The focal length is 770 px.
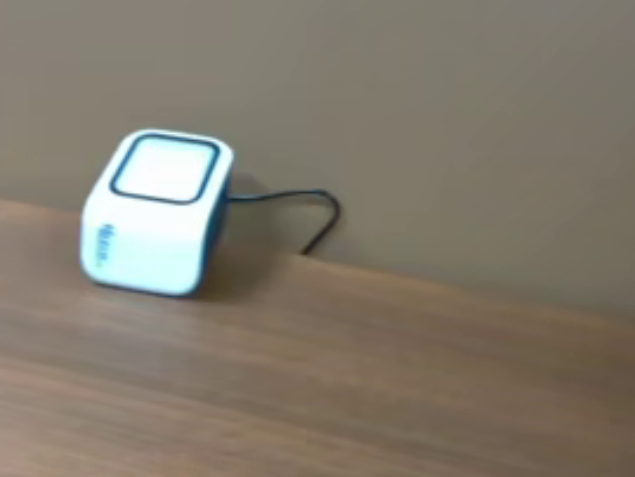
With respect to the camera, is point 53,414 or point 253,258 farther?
point 253,258

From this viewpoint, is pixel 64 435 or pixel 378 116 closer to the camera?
pixel 64 435

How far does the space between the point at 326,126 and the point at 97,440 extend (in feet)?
1.068

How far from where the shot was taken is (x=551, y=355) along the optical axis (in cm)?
54.1

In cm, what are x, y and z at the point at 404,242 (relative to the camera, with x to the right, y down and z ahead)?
(7.3, 0.4, 64.4)

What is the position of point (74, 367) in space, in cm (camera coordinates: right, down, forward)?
(-14.7, 7.8, 45.7)

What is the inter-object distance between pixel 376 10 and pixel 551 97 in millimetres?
146

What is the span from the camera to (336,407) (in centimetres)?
45.0

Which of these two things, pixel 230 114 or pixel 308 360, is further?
pixel 230 114

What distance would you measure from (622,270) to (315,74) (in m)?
0.289

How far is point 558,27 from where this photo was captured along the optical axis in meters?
0.562

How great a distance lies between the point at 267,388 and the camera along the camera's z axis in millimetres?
460

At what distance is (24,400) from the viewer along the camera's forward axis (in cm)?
41.9

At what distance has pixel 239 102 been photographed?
0.632 metres

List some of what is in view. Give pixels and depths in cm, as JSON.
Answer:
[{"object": "scanner", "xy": [161, 216], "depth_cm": 54.0}]

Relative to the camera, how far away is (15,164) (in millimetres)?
693

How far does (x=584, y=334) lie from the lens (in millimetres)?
579

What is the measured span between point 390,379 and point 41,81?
15.86 inches
